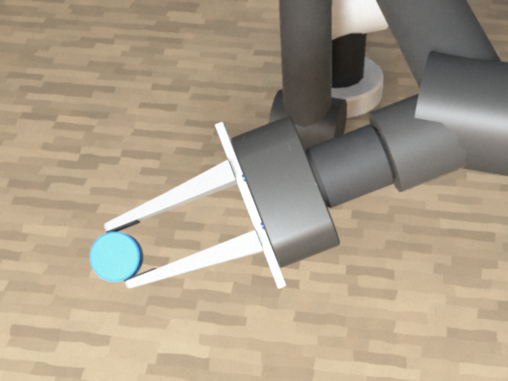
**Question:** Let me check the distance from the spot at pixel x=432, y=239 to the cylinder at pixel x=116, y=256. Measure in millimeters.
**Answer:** approx. 636 mm

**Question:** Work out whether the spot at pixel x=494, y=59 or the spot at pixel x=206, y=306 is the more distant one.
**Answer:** the spot at pixel x=206, y=306

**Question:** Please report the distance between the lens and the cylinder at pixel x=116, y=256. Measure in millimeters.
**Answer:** approx. 681 mm

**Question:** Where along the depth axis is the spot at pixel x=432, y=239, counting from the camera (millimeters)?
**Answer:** approx. 1238 mm

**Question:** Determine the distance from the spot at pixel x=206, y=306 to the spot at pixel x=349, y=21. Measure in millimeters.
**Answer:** approx. 447 mm

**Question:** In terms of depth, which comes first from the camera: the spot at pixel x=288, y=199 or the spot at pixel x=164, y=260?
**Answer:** the spot at pixel x=288, y=199

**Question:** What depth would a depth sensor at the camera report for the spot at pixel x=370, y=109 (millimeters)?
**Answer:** approx. 1446 mm

